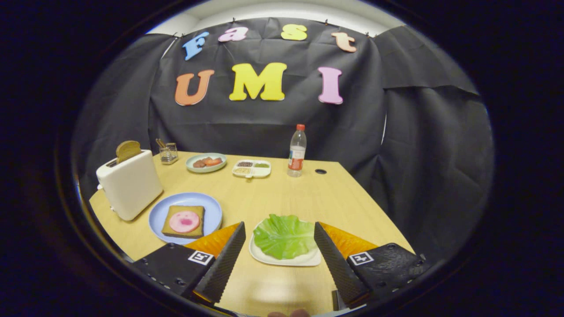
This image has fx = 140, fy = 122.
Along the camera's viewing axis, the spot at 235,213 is 333 millimeters out.
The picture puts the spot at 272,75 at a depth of 747 millimeters.
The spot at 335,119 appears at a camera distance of 843 millimeters.
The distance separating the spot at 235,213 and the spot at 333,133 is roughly 791 millimeters.
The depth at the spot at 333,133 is 878 millimeters.
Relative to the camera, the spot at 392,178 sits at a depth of 696 millimeters.
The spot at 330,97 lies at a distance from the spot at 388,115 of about 420 millimeters.
